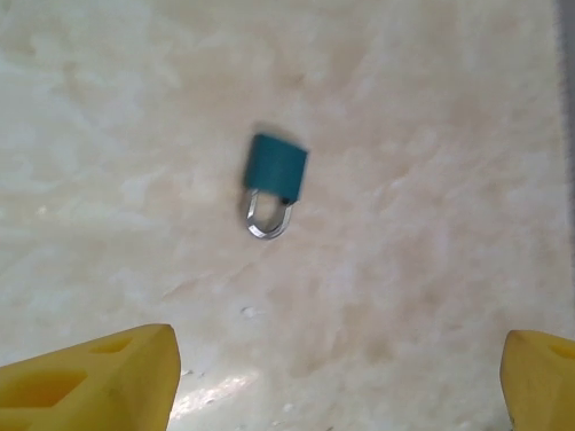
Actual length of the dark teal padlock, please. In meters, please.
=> 0.062 metres
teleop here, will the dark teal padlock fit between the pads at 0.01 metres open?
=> no
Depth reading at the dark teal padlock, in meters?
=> 0.278 metres
